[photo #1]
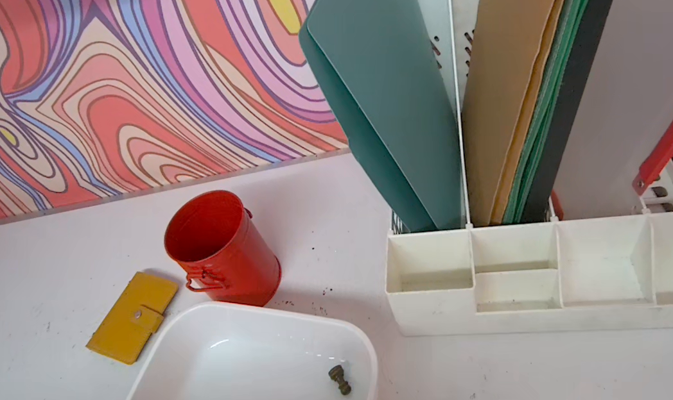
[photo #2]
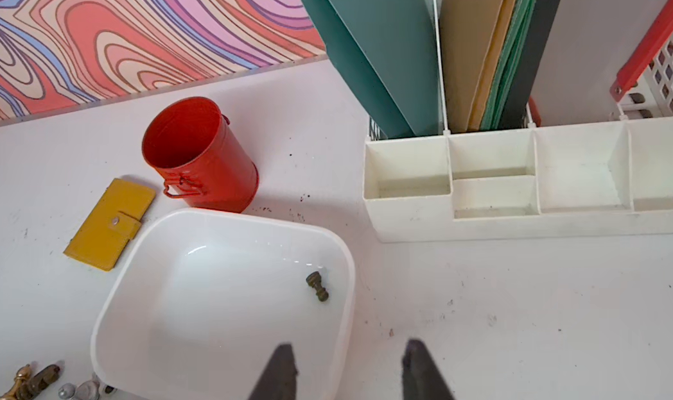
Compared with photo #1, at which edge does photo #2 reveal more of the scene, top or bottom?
bottom
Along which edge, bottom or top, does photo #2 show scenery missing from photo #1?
bottom
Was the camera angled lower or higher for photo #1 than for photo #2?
higher
